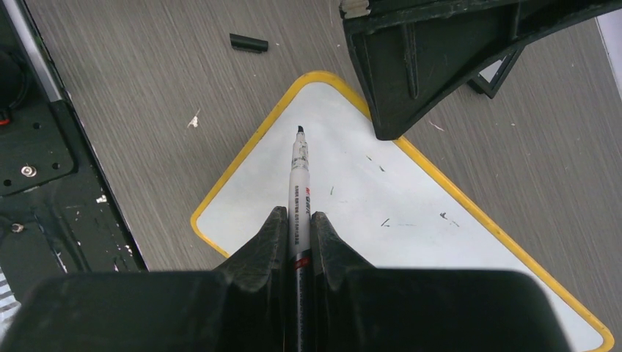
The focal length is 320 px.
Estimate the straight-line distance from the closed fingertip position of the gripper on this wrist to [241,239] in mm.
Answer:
153

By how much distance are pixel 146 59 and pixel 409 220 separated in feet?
0.98

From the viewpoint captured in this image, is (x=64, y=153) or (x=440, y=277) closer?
(x=440, y=277)

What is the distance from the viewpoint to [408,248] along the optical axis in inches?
9.21

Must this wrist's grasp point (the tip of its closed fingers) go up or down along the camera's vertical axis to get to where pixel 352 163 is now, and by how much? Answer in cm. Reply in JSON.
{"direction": "up", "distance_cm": 2.8}

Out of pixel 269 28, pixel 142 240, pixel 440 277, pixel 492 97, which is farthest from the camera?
pixel 492 97

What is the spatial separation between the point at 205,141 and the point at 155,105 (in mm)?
61

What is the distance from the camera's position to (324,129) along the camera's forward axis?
0.20 m

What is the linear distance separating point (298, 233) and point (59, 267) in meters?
0.29

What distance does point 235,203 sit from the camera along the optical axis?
10.19 inches

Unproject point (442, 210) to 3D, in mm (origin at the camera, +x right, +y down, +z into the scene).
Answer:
(88, 20, 205)

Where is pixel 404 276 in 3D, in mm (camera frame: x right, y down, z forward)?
(11, 11, 35)

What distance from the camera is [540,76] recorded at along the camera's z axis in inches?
17.57

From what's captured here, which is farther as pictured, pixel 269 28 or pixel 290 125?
pixel 269 28

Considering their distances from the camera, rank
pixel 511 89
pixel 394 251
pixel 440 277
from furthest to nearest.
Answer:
pixel 511 89
pixel 394 251
pixel 440 277

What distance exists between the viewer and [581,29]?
1.532 ft

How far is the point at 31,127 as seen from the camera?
289 millimetres

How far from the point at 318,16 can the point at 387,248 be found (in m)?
0.28

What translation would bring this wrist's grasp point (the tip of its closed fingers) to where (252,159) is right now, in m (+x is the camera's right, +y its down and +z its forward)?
(-0.036, -0.033, 0.080)

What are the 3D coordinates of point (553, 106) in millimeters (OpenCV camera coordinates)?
(354, -105, 451)

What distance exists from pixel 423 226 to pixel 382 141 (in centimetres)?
7.0

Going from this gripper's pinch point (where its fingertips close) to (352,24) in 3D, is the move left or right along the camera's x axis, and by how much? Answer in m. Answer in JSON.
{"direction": "right", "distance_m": 0.021}

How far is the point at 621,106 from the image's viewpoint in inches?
18.99

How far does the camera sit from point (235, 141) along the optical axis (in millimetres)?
343

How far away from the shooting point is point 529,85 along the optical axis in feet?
1.45

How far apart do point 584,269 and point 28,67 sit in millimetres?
722
